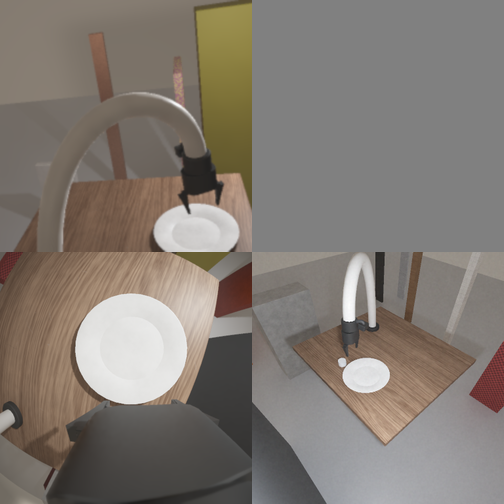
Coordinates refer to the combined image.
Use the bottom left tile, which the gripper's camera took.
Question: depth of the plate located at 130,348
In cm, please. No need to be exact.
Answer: 25 centimetres

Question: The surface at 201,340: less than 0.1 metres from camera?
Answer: no

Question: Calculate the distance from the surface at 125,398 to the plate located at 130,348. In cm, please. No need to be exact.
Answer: 10 centimetres

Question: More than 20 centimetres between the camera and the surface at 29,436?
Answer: yes

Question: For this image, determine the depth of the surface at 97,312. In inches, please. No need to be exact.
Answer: 9 inches

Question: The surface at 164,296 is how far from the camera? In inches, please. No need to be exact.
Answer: 9 inches

